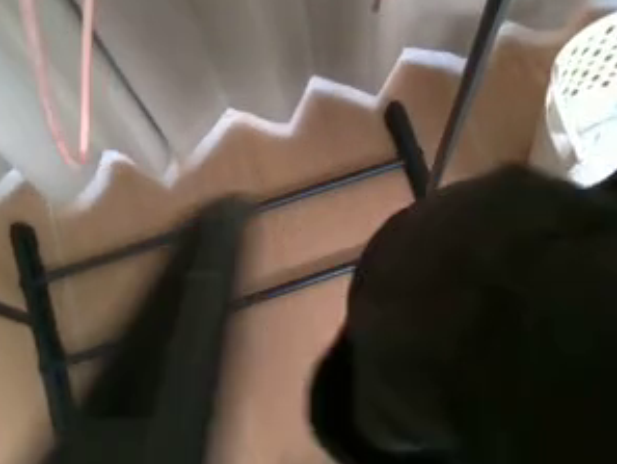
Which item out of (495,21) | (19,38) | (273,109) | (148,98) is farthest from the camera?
(273,109)

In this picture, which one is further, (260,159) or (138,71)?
(260,159)

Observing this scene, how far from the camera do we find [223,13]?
987mm

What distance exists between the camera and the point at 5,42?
921mm

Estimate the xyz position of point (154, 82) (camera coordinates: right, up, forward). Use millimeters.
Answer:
(-236, 232, 1061)

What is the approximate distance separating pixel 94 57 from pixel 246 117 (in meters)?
0.455

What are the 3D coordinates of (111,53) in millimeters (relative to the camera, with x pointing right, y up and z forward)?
(-268, 245, 939)

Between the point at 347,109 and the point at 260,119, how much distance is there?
174 millimetres

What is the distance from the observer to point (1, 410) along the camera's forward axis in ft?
3.990

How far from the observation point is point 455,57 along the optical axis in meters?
1.352

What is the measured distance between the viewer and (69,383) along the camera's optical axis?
1.215 m

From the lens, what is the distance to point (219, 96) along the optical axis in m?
1.235

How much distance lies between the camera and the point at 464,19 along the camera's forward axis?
1236 millimetres

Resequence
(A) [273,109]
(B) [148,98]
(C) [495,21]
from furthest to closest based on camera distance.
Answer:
(A) [273,109], (B) [148,98], (C) [495,21]

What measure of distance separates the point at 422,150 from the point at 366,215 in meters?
0.164

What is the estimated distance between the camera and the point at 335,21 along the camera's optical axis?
114.4 cm

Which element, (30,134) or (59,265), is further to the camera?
(59,265)

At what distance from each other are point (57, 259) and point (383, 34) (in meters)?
0.729

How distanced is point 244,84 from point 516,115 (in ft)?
1.773

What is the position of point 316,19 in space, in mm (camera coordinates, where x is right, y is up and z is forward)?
(16, 356, 1145)

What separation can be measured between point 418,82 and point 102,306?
750 millimetres

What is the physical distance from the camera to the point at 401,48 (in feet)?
4.314
